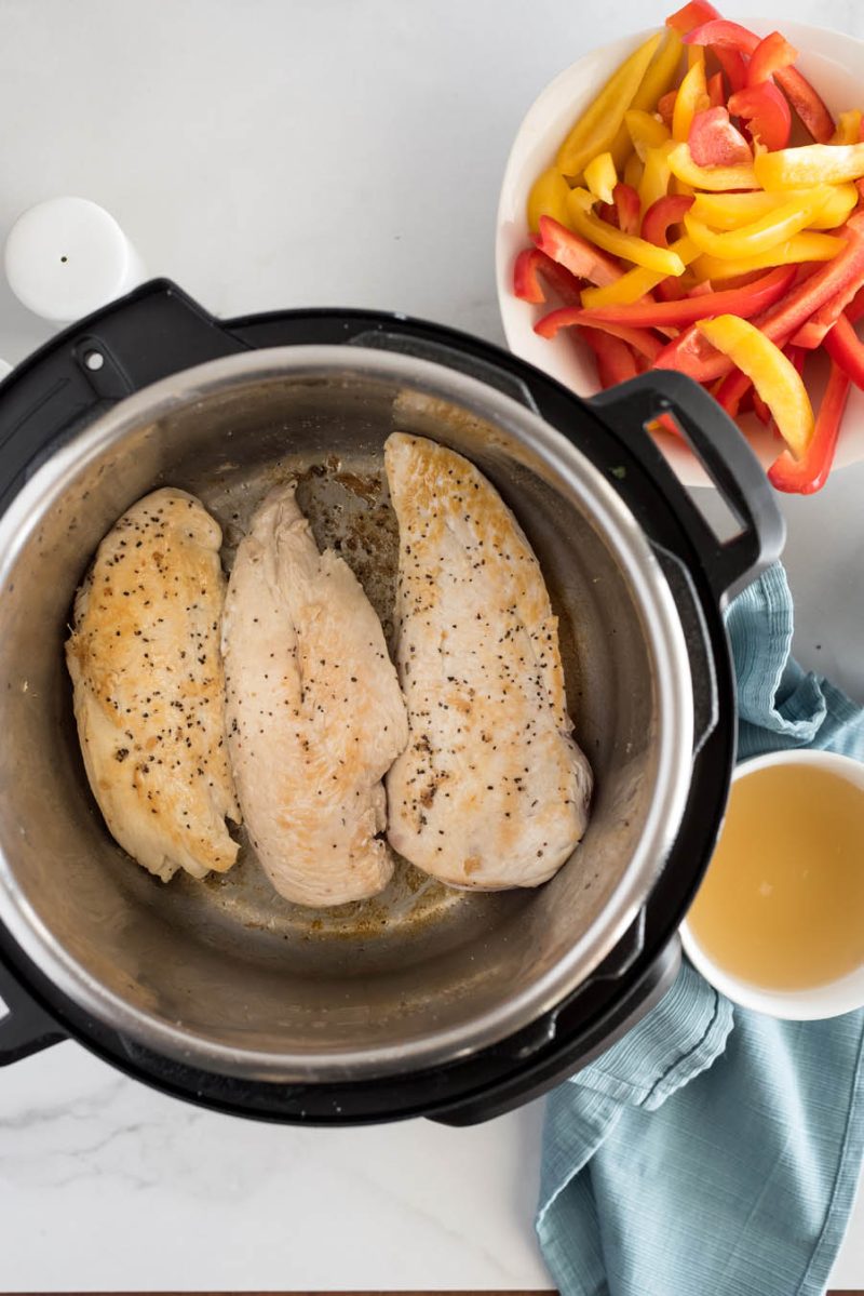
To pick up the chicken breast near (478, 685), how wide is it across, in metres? 0.063
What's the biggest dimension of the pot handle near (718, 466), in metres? 0.079
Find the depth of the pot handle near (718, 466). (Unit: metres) 0.609
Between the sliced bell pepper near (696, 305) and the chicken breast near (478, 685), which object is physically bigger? chicken breast
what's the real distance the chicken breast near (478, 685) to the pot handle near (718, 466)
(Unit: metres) 0.149
